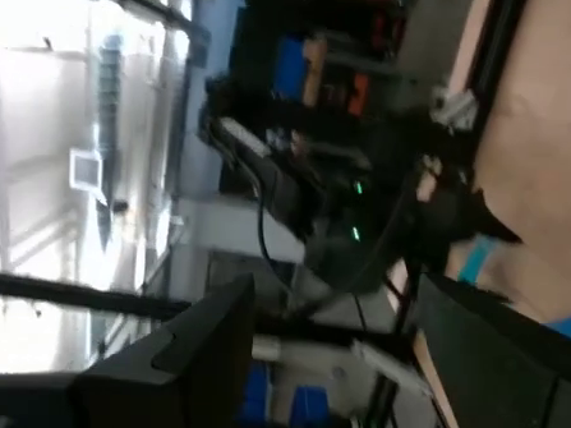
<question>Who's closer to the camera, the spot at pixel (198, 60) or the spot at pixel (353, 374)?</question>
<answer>spot at pixel (353, 374)</answer>
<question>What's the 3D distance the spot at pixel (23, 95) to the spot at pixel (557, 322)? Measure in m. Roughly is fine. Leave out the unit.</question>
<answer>3.8</answer>
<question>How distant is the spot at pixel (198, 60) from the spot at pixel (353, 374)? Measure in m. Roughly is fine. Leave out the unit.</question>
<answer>3.7</answer>
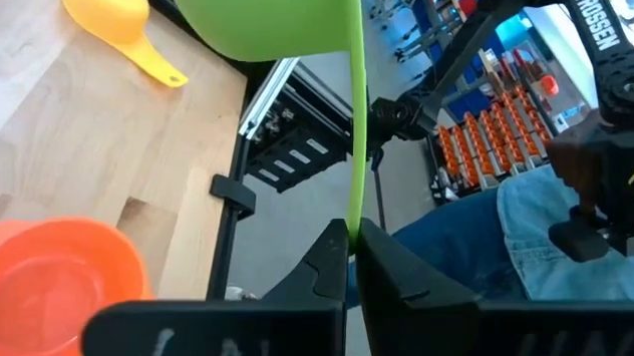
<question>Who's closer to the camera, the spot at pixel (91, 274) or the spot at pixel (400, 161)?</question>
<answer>spot at pixel (91, 274)</answer>
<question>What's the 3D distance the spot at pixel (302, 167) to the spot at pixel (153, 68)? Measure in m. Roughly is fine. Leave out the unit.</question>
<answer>0.3</answer>
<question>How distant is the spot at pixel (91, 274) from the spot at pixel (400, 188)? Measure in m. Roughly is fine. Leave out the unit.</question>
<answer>2.8</answer>
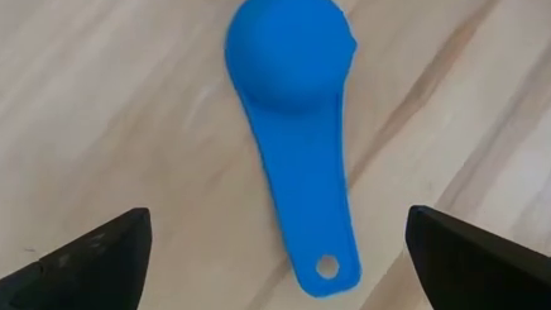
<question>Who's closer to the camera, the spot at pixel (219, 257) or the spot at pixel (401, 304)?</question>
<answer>spot at pixel (219, 257)</answer>
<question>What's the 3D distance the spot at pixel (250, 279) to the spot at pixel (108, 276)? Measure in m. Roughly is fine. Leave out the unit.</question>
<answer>0.1</answer>
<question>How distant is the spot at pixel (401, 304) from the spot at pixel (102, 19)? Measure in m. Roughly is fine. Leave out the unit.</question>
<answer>0.2</answer>
